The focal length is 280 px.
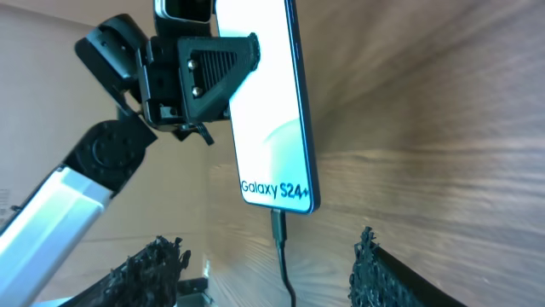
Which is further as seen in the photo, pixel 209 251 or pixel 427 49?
pixel 209 251

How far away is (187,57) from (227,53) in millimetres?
41

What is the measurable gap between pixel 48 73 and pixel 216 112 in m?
0.796

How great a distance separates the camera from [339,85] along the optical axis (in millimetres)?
395

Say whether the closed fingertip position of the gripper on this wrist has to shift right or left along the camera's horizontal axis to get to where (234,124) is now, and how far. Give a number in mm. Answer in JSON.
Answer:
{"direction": "left", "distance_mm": 26}

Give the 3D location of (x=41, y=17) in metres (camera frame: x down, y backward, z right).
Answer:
(-0.366, -0.744, -0.620)

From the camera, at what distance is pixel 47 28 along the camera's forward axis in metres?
0.749

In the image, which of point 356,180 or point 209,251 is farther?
point 209,251

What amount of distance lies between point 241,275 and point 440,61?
2.032ft

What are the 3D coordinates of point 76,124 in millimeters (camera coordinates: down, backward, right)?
(-80, -776, -548)

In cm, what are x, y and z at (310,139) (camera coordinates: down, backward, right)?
(-0.7, -15.8, 2.3)

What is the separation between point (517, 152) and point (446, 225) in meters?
0.086

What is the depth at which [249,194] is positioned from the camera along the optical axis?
20.5cm

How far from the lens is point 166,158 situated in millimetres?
921

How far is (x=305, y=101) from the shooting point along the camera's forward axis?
157 millimetres

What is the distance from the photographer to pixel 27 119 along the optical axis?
28.48 inches

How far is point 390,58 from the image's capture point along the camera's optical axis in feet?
1.051

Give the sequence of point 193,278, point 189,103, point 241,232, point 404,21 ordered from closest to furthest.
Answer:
point 189,103 < point 404,21 < point 241,232 < point 193,278

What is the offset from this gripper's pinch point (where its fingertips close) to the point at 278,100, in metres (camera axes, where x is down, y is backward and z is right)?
(-0.066, -0.073, 0.005)

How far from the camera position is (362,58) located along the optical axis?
35.9 cm

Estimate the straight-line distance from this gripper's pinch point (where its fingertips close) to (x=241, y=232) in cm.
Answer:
62.6

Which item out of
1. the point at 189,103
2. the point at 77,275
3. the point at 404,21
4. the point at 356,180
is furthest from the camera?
the point at 77,275

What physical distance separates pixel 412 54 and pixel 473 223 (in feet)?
0.585

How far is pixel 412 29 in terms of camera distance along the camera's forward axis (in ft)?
0.973

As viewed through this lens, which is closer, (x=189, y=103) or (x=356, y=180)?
(x=189, y=103)

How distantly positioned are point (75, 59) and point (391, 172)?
0.881 metres

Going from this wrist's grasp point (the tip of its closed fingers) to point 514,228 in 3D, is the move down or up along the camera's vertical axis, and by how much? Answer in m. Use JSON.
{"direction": "down", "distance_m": 0.024}
